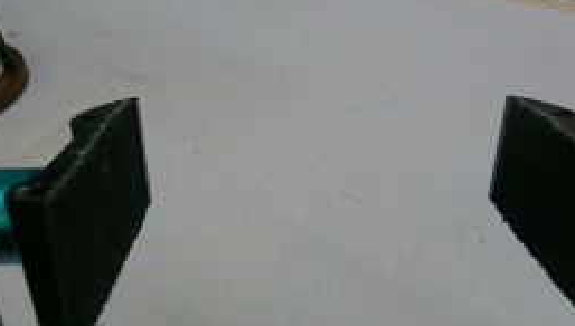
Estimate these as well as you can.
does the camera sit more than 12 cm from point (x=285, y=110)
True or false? True
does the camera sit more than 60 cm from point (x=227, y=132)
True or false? False
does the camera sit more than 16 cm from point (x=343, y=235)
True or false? True
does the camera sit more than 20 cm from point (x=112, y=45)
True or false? True
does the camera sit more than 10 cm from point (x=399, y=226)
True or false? True
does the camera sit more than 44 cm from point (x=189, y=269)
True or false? False
